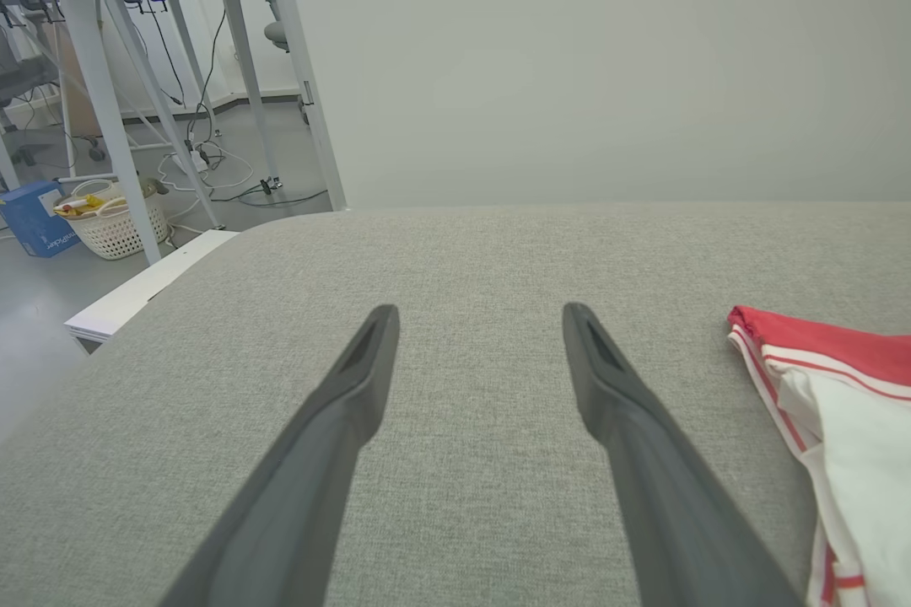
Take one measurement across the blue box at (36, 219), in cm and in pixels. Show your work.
Actual size ≈ 23.8 cm
Edges: (24, 185), (49, 257)
Apparent size = √((49 - 24)² + (257 - 185)²) = 76 px
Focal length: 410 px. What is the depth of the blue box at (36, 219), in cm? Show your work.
Distance = focal length × actual size / apparent size = 410 × 23.8 / 76 = 128.4 cm
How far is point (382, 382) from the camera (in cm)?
8.7
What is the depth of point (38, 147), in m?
2.204
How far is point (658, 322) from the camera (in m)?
0.266
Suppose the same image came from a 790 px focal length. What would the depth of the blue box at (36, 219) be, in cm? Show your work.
Distance = focal length × actual size / apparent size = 790 × 23.8 / 76 = 247.4 cm
